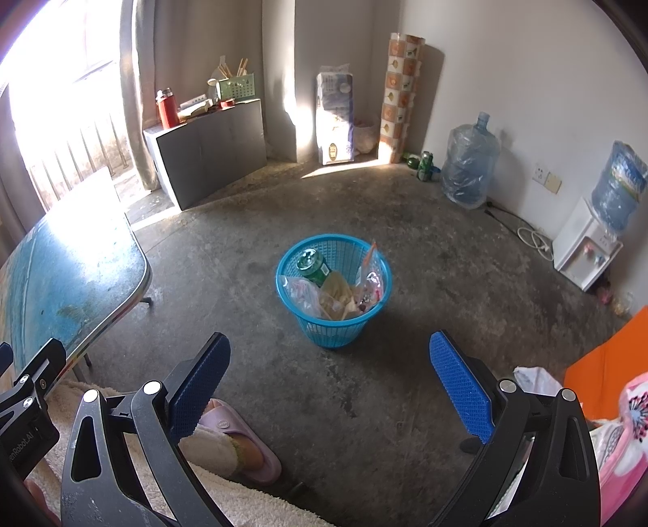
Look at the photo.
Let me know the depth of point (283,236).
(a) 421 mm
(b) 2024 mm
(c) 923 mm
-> c
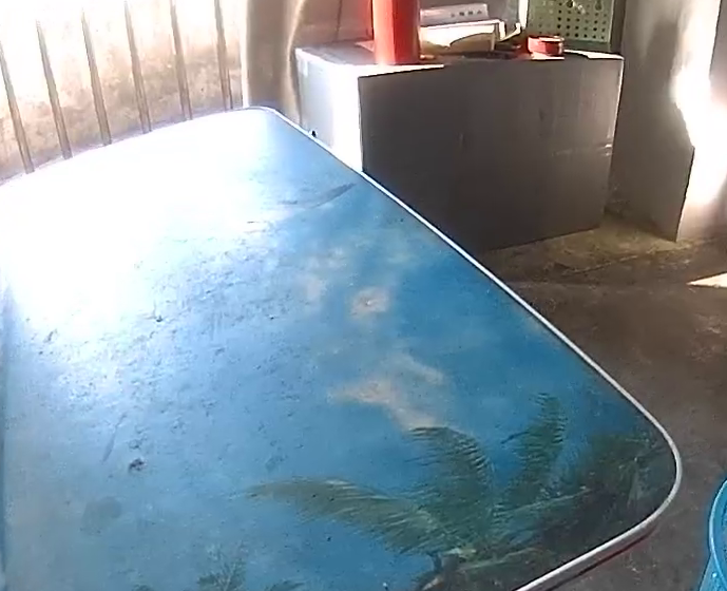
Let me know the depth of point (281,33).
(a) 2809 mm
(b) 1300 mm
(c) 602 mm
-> b
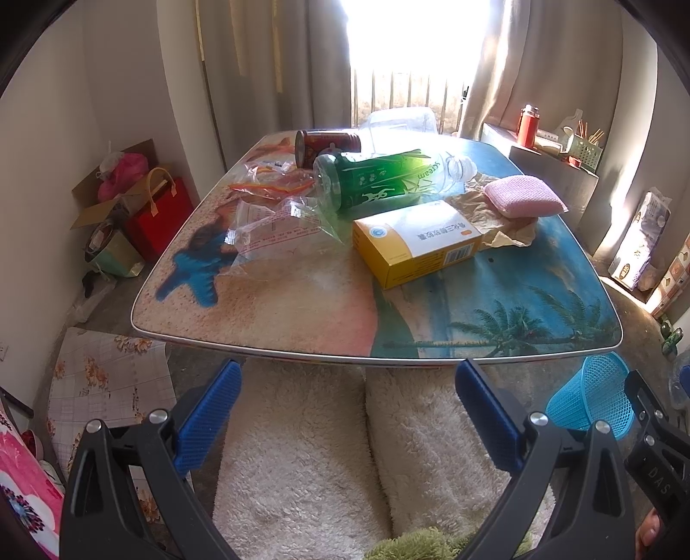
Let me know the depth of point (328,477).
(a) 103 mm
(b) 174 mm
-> b
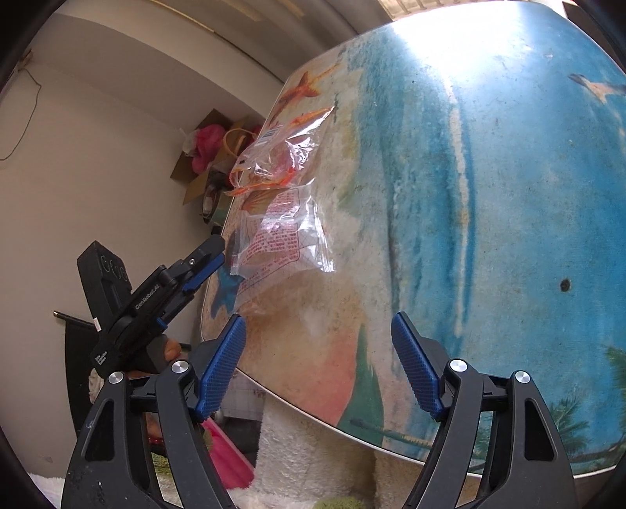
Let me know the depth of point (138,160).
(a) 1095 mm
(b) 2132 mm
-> a
